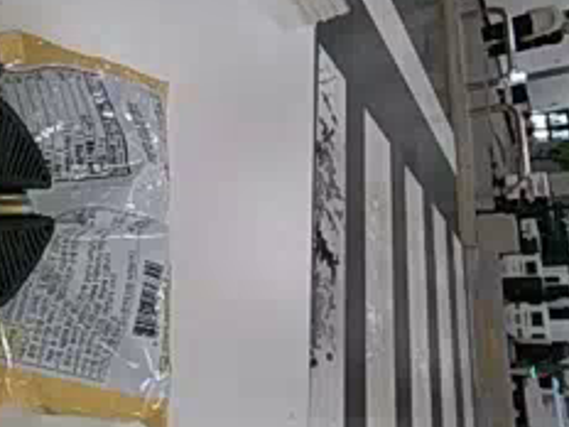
pixel (x=398, y=317) / pixel (x=64, y=11) distance (m) ... 3.6
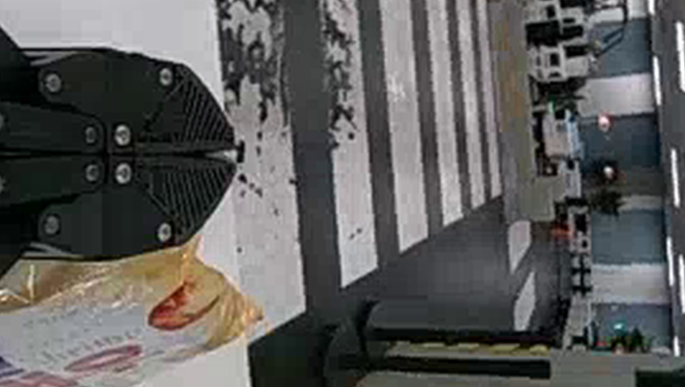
pixel (x=421, y=334) / pixel (x=508, y=240) distance (m) ... 4.1
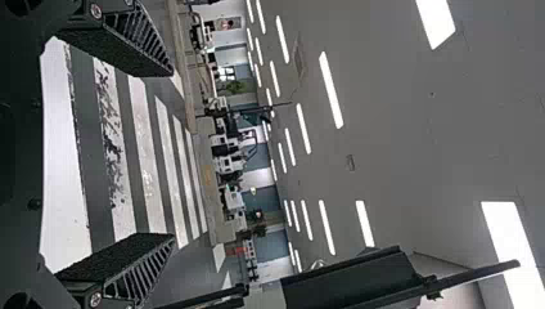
pixel (x=357, y=179) / pixel (x=194, y=264) distance (m) ... 2.9
